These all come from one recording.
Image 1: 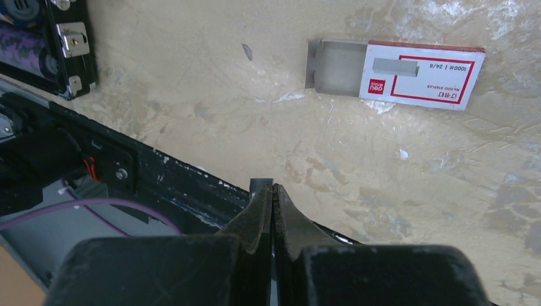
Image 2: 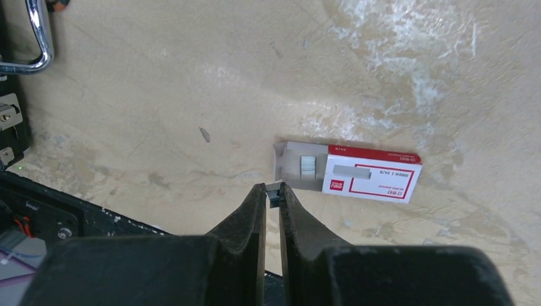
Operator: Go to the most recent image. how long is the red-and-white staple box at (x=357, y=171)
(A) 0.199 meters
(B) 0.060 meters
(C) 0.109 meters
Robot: (C)
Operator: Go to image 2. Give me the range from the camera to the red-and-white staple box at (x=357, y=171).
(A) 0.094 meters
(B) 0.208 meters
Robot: (B)
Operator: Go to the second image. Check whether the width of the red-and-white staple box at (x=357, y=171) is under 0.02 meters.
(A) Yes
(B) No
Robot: (B)
